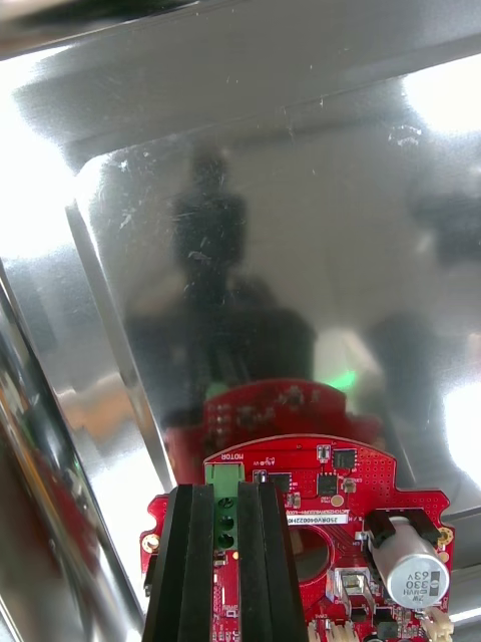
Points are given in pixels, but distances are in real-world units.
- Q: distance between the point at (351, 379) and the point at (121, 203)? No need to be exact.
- The distance is about 88 millimeters.
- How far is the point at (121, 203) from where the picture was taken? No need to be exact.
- Maybe 110 millimeters.
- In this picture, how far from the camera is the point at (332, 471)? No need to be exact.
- It's 115 millimeters away.
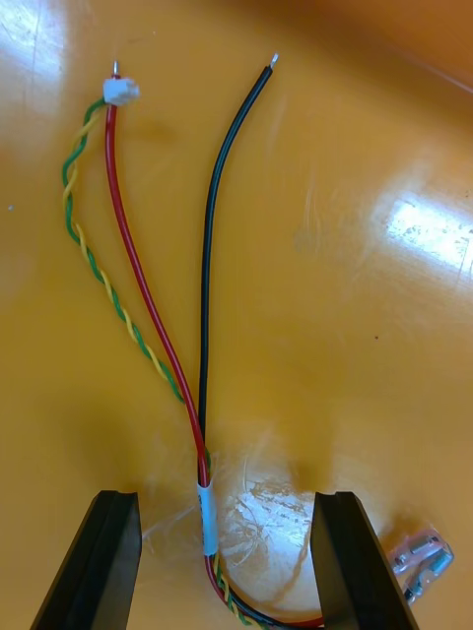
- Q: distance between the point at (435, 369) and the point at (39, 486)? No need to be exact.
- The distance is about 112 millimeters.
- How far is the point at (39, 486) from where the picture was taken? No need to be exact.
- Maybe 107 millimeters.
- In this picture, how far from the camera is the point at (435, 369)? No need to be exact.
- It's 102 millimeters away.
